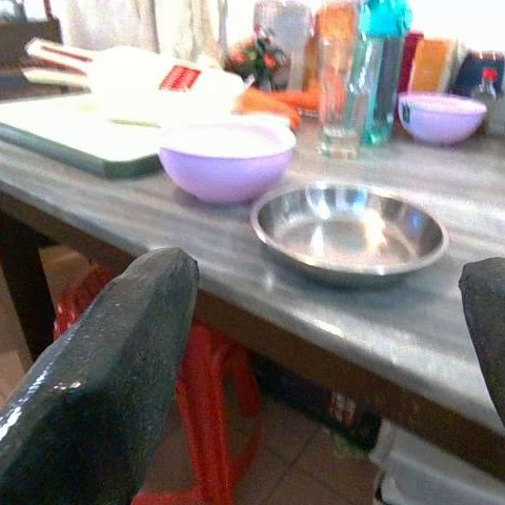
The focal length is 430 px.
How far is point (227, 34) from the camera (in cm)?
106.5
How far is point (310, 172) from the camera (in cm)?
53.6
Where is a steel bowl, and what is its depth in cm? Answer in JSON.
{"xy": [348, 229], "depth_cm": 37.8}
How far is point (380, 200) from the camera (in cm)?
38.9
